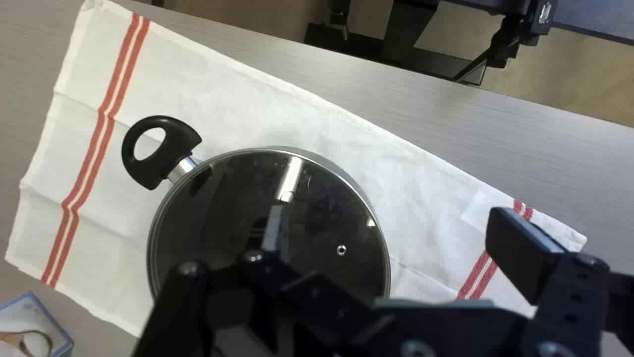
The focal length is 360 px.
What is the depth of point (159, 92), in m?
0.468
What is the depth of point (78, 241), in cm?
51.9
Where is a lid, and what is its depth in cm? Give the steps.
Pixel: (254, 180)
Edges: (154, 220), (378, 226)
Apparent size = sqrt((378 - 154)**2 + (226 - 220)**2) = 224 px
Physical size ~ 21.8 cm
Distance from the camera = focal length * physical size / apparent size = 360 * 21.8 / 224 = 35.0 cm
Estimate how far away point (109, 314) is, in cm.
52.9
